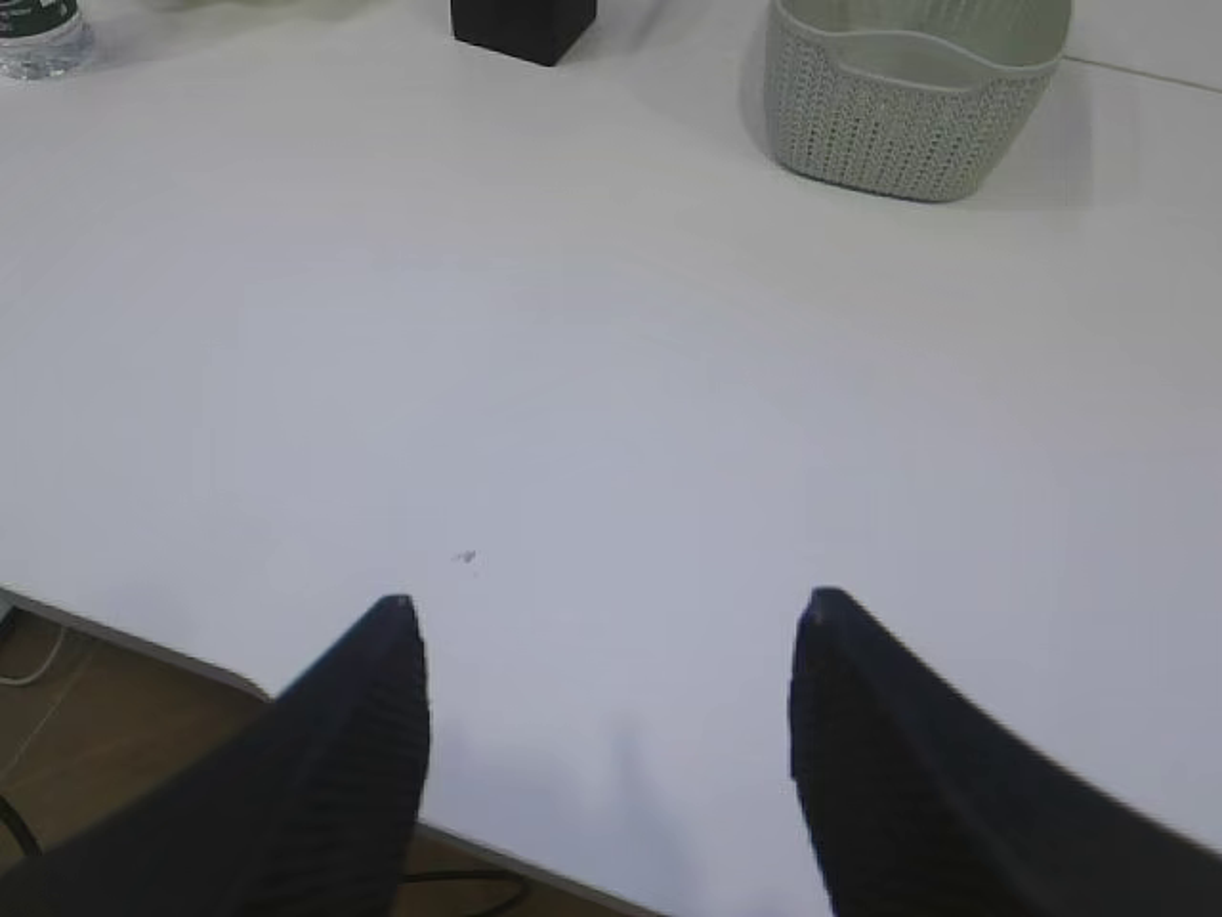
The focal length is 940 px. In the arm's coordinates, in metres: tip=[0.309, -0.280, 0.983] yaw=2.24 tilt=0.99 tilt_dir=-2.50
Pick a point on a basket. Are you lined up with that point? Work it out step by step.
Basket: pixel (898, 96)
Where the gripper would land if it went straight down: (563, 860)
Error right in the image ≈ 0.163 m
Error up in the image ≈ 0.346 m
Image right, in the arm's axes = (cos(yaw), sin(yaw)) = (cos(2.24), sin(2.24)) = (-0.620, 0.784)
Image up, in the arm's axes = (-sin(yaw), cos(yaw)) = (-0.784, -0.620)
Move = error right × image right + error up × image up = 0.163 × (-0.620, 0.784) + 0.346 × (-0.784, -0.620) = (-0.372, -0.087) m
New position = tip + move = (0.309, -0.280) + (-0.372, -0.087) = (-0.063, -0.367) m
Length of the move = √((-0.372)² + (-0.087)²) = 0.382 m
Lined up (within 0.02 m)? 0.382 ≥ 0.02, so no
